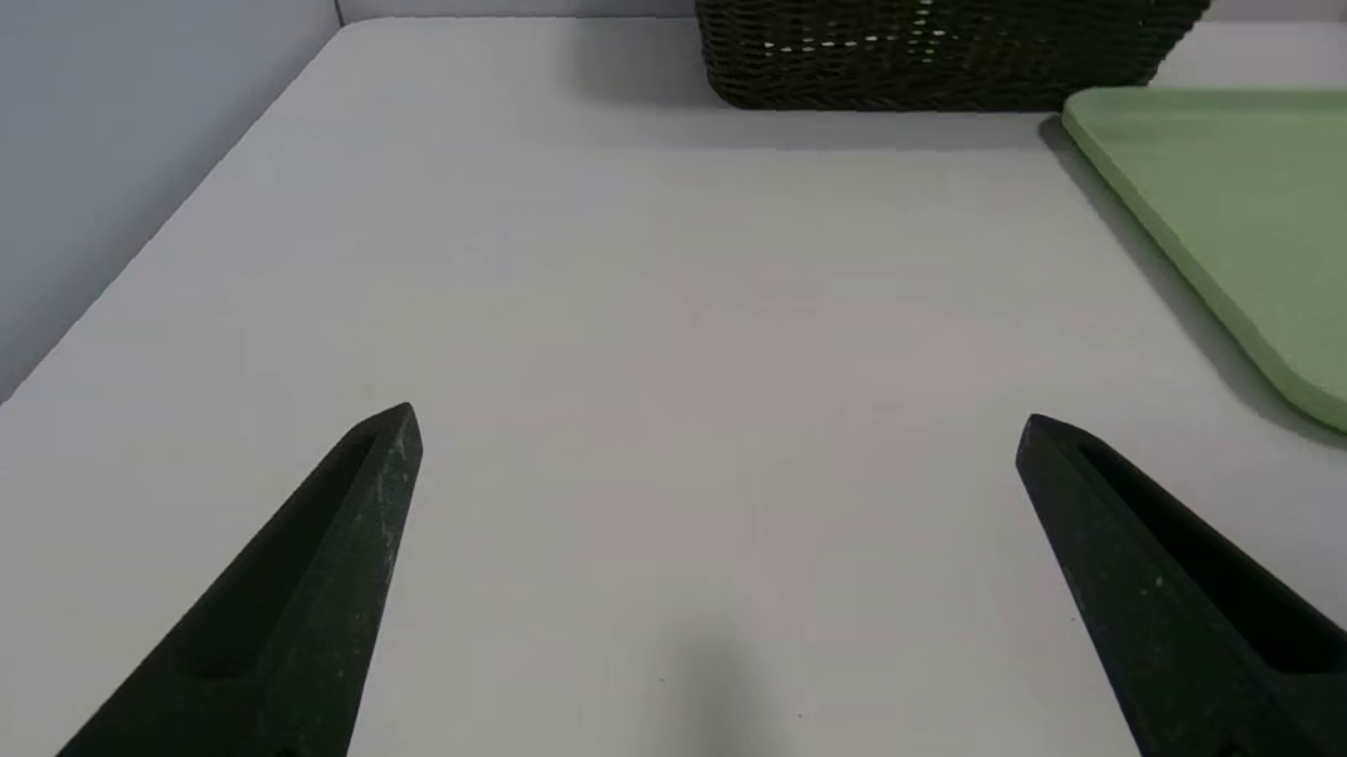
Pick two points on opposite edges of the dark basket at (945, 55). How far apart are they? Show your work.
Actual size ~ 23.9 cm
Edges: (702, 56), (1167, 56)
Apparent size = 1167 - 702 = 465 px
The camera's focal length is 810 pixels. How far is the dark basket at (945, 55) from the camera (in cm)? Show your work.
Distance = focal length * actual size / apparent size = 810 * 23.9 / 465 = 41.6 cm
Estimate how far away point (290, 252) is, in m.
0.338
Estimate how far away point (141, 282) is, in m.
0.322
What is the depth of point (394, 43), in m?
0.525
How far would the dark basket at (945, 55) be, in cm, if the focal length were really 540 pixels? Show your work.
Distance = focal length * actual size / apparent size = 540 * 23.9 / 465 = 27.8 cm
